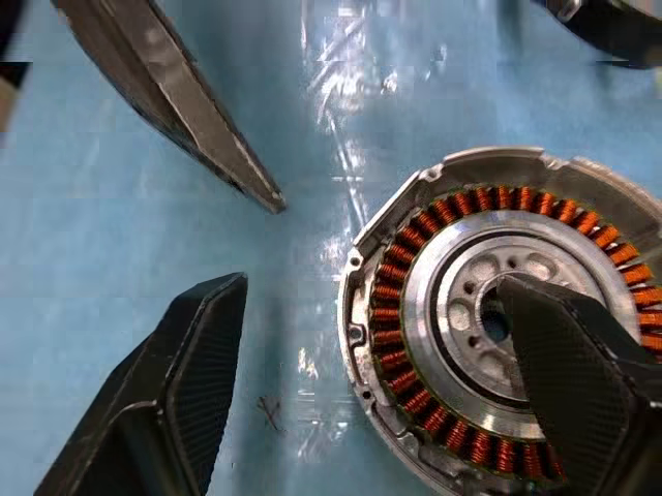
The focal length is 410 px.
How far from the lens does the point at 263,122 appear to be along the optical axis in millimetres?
165

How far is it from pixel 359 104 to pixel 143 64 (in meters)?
0.101

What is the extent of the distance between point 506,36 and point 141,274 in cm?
17.6

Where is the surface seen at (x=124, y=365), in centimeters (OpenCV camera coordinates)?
(-3.2, 1.8, 6.3)

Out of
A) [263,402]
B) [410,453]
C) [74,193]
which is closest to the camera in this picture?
[410,453]

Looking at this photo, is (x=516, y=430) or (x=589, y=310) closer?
(x=589, y=310)

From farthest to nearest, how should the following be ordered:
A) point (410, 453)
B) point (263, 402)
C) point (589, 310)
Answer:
point (263, 402) > point (410, 453) > point (589, 310)

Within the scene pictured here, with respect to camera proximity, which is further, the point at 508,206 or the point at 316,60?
the point at 316,60

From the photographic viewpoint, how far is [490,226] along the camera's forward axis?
11.4 centimetres

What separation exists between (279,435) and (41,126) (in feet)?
0.532

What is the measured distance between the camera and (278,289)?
0.472 feet

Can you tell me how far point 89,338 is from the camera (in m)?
0.142

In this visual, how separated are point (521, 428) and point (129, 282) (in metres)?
0.134

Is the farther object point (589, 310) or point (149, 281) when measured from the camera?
point (149, 281)

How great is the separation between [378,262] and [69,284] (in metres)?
0.116

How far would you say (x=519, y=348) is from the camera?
0.094 meters

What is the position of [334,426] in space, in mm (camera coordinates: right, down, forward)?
(2, 56, 129)

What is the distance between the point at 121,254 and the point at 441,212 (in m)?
0.116

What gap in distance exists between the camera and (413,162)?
155 millimetres

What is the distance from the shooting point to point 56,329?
144mm

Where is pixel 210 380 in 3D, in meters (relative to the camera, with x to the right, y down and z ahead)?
(-0.021, 0.023, 0.073)

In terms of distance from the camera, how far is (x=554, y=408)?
3.02 inches

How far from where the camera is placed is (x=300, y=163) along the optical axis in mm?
158
